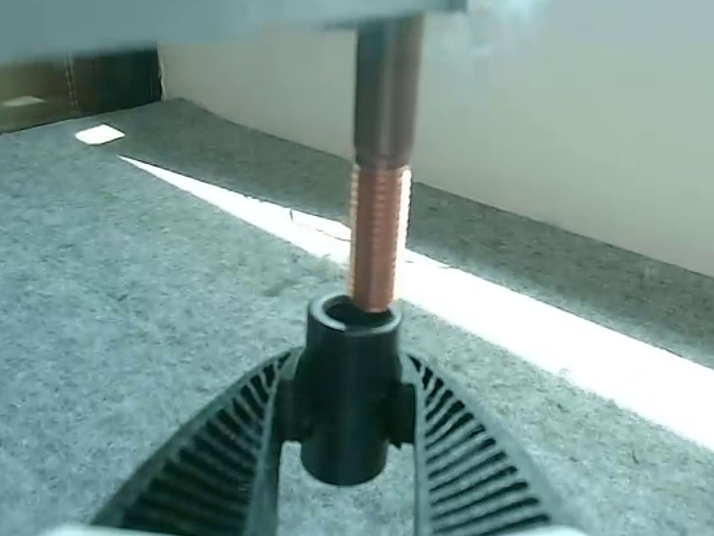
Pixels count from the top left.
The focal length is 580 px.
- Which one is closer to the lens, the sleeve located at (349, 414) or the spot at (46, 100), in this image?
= sleeve located at (349, 414)
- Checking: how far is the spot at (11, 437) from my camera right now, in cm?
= 28.0
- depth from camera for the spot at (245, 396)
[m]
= 0.106
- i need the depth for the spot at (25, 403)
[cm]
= 30.0
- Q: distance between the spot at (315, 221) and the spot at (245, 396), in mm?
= 379
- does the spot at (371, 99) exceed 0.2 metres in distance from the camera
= No
